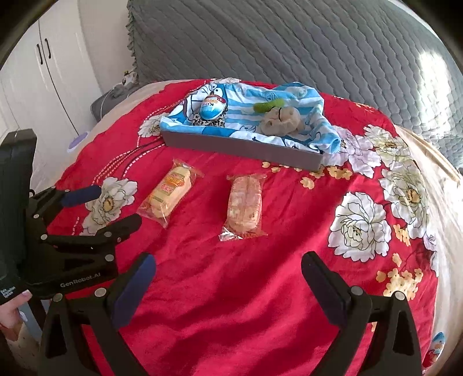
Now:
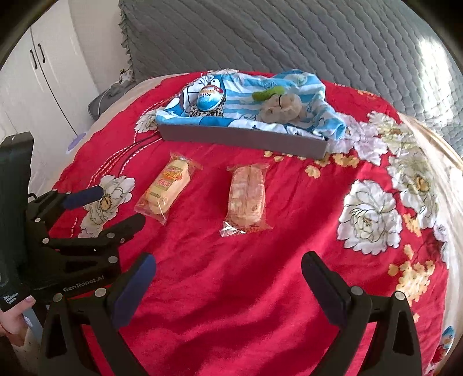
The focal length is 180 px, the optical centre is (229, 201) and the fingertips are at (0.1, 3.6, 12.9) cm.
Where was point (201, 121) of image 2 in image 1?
[203, 130]
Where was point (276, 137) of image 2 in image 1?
[274, 149]
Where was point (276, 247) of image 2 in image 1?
[271, 252]
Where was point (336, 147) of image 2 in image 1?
[331, 160]
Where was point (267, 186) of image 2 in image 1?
[264, 196]
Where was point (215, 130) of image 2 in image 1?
[217, 139]
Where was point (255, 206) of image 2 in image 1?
[252, 214]
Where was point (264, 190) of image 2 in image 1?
[261, 199]
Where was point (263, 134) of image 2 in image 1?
[262, 145]
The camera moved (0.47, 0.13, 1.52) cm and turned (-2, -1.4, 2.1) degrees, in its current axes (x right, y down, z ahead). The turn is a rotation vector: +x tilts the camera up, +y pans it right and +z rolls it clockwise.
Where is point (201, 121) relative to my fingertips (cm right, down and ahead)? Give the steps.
Match in image 1: (203, 130)
Lens distortion: small
Without the rotation = (203, 130) rotated by (2, 1.4, -2.1) degrees = (204, 124)
Disparity in x = 204 - 201 = 3 px, too small to triangulate
Depth: about 26.3 cm
Right of the camera: about -4.5 cm
Down from the camera: about -12.8 cm
Offset = (right, down, depth) - fingertips = (-4.5, -12.8, 26.3) - (0.1, 3.6, 12.9) = (-4.6, -16.4, 13.4) cm
Would closing now pinch that exact spot? no
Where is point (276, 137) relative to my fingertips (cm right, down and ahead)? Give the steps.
Match in image 1: (274, 149)
Lens distortion: small
Without the rotation = (274, 149) rotated by (2, 1.4, -2.1) degrees = (277, 140)
Disparity in y = 140 - 137 = 3 px, too small to triangulate
Depth: about 23.7 cm
Right of the camera: about 6.7 cm
Down from the camera: about -9.1 cm
Offset = (right, down, depth) - fingertips = (6.7, -9.1, 23.7) - (0.1, 3.6, 12.9) = (6.6, -12.7, 10.8) cm
Would closing now pinch that exact spot? no
